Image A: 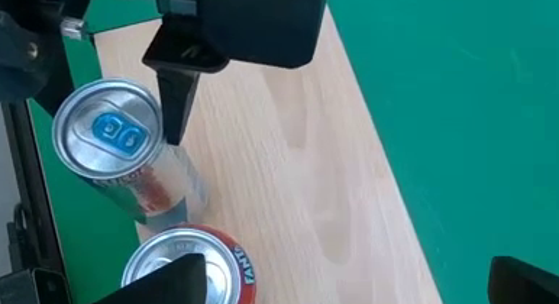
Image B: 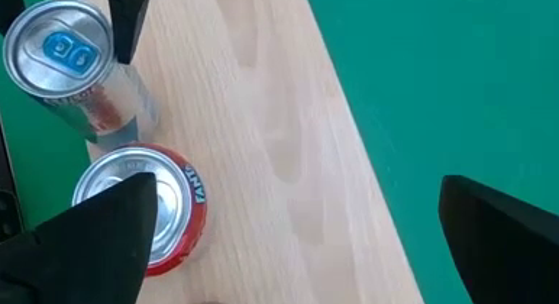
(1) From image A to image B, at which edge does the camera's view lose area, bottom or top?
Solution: top
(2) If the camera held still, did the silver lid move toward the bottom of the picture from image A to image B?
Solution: no
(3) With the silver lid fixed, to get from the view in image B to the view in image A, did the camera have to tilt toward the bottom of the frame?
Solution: no
